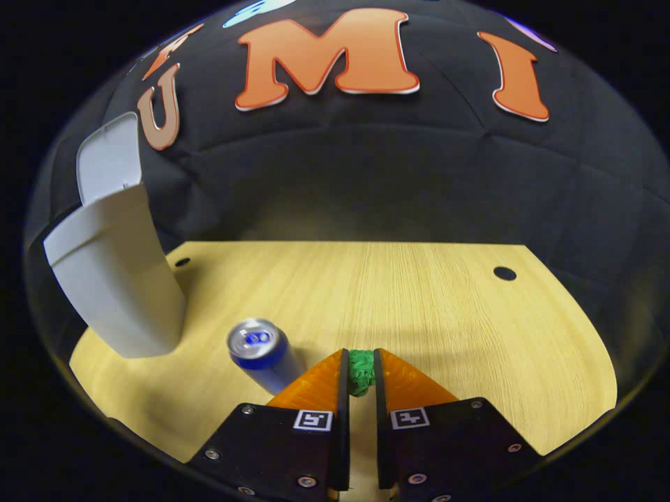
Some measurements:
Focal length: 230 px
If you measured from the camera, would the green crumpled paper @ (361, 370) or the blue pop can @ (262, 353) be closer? The green crumpled paper is closer to the camera.
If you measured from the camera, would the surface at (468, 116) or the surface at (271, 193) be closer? The surface at (468, 116) is closer to the camera.
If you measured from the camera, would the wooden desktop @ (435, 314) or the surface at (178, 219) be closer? The wooden desktop @ (435, 314) is closer to the camera.
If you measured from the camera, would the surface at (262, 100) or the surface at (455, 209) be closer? The surface at (262, 100) is closer to the camera.
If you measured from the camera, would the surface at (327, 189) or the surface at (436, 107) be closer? The surface at (436, 107) is closer to the camera.
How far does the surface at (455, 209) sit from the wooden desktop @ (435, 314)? 27.5 cm or so.
